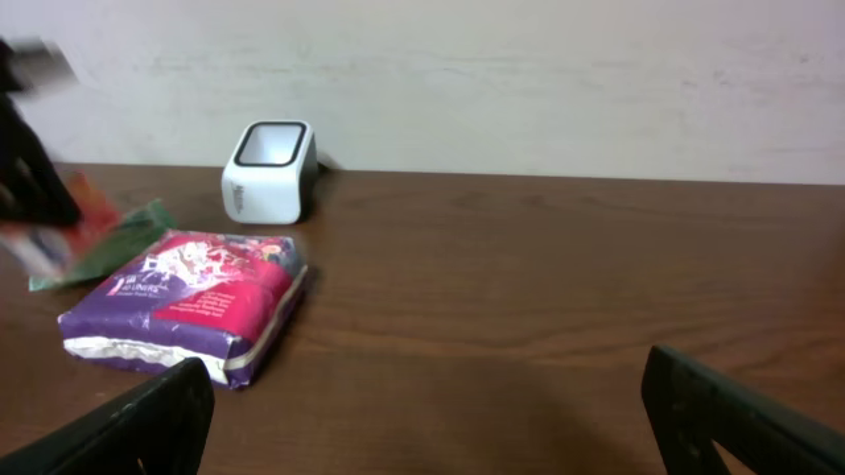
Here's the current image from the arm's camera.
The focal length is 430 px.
How far does the TCP still need to travel forward to reach the level of the scanner located at [268, 169] in cm? No need to be exact. Number only.
38
In the direction the gripper is pointing, how far off is the red-and-purple package located at [185, 301] in cm? No need to be exact. Number only.
17
Relative to the TCP, is the red-and-purple package located at [185, 301] off to the right? (Y/N)
N
